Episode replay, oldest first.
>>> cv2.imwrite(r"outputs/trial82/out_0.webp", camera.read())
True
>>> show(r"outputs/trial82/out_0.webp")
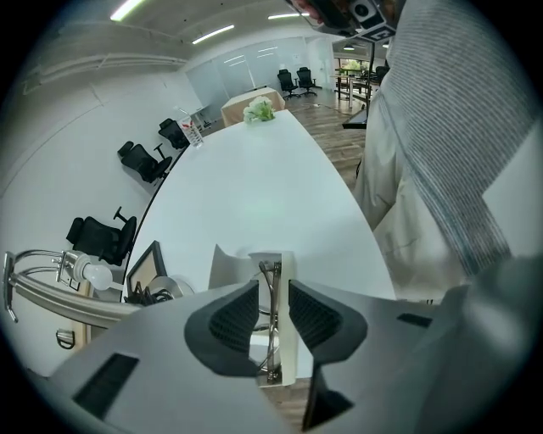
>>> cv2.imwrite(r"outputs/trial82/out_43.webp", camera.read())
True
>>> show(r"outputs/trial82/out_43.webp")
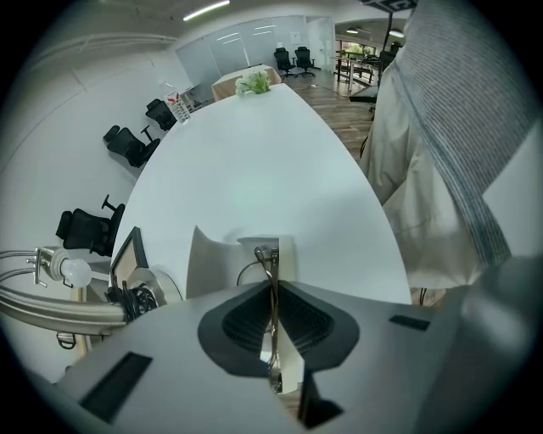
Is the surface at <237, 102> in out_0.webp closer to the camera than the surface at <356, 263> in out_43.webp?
Nope

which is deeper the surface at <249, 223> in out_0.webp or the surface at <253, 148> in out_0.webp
The surface at <253, 148> in out_0.webp

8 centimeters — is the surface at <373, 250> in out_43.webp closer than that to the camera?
Nope

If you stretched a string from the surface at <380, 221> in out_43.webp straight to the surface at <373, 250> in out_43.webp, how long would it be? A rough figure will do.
4 centimeters

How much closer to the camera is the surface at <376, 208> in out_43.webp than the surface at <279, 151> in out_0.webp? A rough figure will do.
19 centimeters

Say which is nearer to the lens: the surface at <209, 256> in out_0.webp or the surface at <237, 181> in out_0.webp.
The surface at <209, 256> in out_0.webp

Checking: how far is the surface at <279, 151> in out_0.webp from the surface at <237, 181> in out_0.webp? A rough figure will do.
14 centimeters

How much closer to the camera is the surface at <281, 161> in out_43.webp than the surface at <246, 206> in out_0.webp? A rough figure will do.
5 centimeters

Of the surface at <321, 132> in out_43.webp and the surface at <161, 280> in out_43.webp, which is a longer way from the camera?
The surface at <321, 132> in out_43.webp

